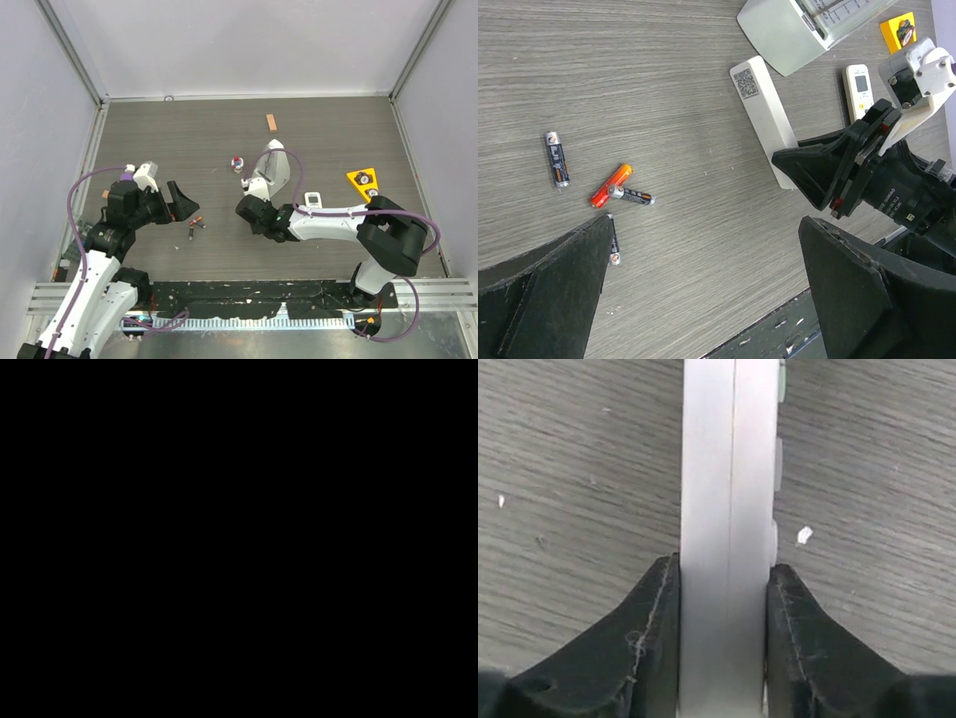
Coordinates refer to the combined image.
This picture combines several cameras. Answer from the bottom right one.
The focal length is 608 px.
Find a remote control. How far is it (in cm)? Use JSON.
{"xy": [734, 380], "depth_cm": 12.0}
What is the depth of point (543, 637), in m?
0.17
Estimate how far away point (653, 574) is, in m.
0.13
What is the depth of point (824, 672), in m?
0.08
